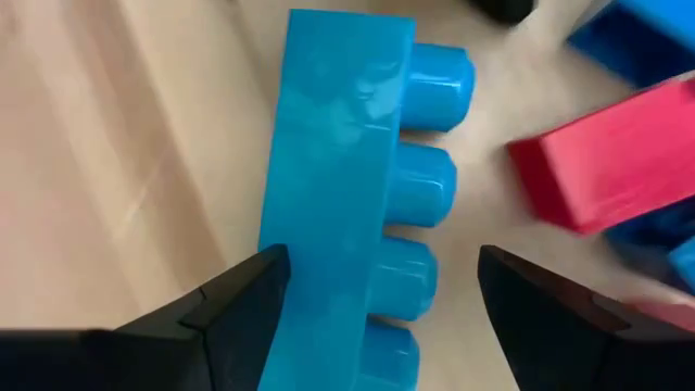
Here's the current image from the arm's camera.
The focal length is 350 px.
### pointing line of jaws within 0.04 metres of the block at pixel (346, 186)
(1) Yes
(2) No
1

